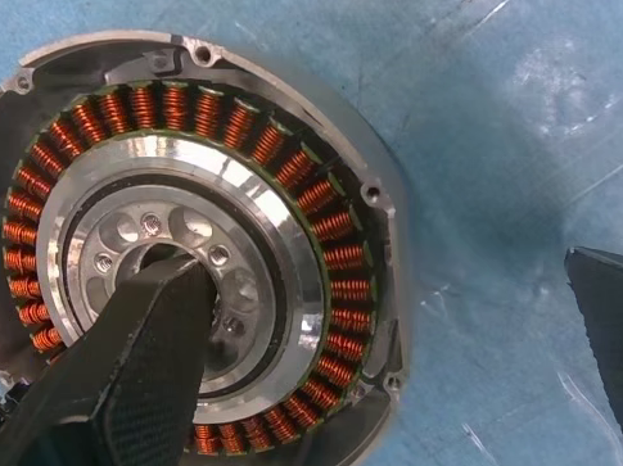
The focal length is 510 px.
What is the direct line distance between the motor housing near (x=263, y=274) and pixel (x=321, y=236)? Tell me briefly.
~1.3 cm
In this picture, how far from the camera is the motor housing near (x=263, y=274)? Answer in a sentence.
It's roughly 9.5 cm from the lens.
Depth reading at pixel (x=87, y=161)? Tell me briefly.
Roughly 9.5 cm from the viewpoint.
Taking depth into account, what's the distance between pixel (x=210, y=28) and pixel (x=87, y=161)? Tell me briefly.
roughly 3.9 cm
